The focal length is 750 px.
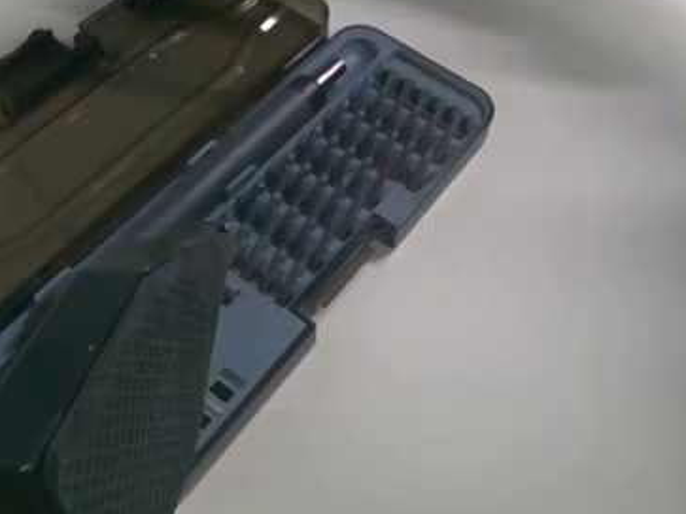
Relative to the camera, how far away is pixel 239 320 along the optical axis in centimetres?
25.5

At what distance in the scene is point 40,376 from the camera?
2.63 inches

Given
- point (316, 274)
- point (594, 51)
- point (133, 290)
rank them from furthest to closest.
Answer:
point (594, 51) → point (316, 274) → point (133, 290)

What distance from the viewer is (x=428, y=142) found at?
0.292 metres

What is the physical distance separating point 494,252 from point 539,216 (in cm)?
2.5

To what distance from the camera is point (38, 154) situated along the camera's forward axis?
0.297 metres

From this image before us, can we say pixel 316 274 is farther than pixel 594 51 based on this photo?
No

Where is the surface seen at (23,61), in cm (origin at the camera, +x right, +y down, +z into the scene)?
(-13.0, -8.0, 31.1)

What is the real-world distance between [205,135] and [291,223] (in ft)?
0.198

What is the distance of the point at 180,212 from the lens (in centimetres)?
27.6

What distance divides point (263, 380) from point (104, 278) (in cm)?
17.1

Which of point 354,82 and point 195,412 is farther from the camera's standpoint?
point 354,82

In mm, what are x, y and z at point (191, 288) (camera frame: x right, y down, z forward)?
(-18, 3, 91)

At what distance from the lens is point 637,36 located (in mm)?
339

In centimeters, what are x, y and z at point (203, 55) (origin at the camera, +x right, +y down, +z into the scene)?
(-5.9, -8.6, 31.9)

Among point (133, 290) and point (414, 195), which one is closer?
point (133, 290)

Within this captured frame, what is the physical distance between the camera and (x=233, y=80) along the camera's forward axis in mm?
312

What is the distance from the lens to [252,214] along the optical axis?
274mm

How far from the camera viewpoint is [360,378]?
0.844 feet

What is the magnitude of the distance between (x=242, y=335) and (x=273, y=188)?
5.8 centimetres

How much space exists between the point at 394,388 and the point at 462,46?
164 millimetres

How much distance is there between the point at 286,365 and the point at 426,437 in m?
0.051

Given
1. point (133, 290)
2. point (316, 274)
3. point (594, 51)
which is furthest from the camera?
point (594, 51)
